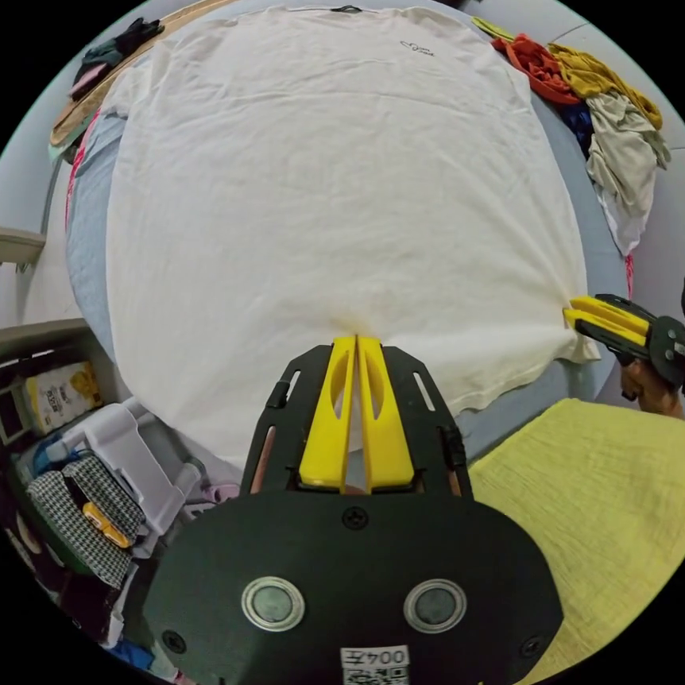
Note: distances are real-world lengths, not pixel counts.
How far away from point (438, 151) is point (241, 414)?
0.452m

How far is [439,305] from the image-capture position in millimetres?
267

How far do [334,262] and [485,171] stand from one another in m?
0.302

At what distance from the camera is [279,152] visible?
220 millimetres

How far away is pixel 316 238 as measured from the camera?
0.241 metres

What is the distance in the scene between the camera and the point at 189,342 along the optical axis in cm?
23.5

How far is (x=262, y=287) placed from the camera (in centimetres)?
24.0

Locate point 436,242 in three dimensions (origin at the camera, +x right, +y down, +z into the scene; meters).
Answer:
(0.120, -0.130, 0.258)

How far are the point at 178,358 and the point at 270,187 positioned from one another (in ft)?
0.771

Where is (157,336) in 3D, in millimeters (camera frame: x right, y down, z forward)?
(-232, -8, 227)

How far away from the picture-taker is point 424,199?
0.249 m

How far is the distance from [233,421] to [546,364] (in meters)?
0.517

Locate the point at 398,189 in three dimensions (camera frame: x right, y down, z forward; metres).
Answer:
(0.069, -0.197, 0.244)

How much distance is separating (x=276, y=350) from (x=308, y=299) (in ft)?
0.223

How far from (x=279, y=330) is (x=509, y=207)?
0.402m

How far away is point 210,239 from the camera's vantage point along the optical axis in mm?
225

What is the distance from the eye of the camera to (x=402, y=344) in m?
0.265

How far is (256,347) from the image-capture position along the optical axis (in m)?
0.245
